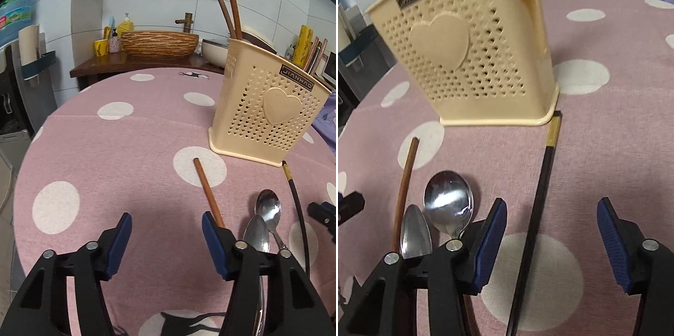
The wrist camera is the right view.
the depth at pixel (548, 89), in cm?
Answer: about 18.8 centimetres
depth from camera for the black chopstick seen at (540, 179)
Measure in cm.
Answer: about 16.3 centimetres
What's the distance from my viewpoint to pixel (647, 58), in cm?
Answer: about 20.0 centimetres
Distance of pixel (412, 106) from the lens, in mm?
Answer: about 305 millimetres
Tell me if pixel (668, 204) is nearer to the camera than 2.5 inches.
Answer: nope
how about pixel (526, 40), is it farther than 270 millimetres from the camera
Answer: nope
